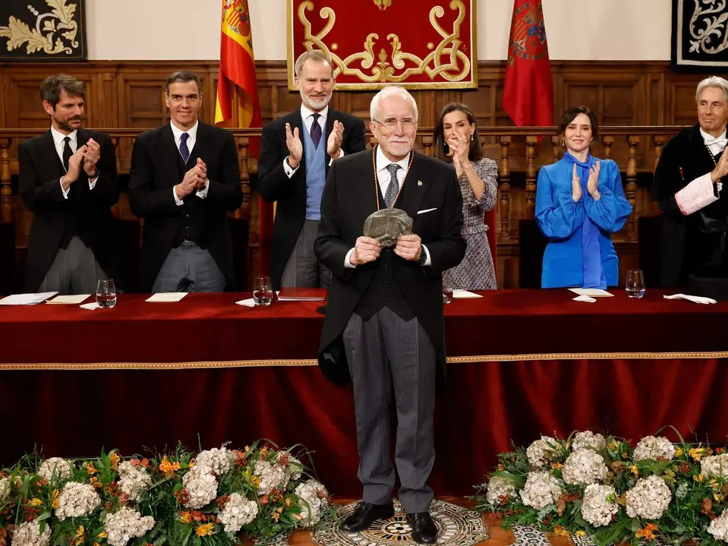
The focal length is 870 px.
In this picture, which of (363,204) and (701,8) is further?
(701,8)

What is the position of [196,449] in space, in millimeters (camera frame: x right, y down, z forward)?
(-621, 657, 3268)

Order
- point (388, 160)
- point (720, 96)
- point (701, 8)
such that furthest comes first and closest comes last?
point (701, 8) → point (720, 96) → point (388, 160)

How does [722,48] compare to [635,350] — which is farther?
[722,48]

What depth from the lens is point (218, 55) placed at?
7.29 meters

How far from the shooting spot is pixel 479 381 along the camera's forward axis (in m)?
3.26

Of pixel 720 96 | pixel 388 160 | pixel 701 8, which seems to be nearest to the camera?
pixel 388 160

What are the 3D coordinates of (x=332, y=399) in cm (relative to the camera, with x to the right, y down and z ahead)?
(-12, 47, 326)

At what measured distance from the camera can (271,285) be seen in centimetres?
374

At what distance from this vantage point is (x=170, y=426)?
3.28 meters

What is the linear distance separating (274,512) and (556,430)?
1.09 meters

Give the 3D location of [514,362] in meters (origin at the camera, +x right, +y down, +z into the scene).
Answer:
(0.56, 0.34, 3.25)

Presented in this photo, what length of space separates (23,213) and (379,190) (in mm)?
3689

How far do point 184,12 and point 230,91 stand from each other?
1170 millimetres

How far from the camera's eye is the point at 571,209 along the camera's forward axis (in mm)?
4067

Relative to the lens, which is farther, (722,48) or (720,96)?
(722,48)

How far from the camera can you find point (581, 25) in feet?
23.9

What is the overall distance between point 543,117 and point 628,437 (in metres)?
4.02

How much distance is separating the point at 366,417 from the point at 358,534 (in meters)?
0.43

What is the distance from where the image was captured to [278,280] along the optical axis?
13.4ft

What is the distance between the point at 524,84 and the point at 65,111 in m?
3.72

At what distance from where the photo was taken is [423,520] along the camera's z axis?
2.93 m

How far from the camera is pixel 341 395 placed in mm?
3260
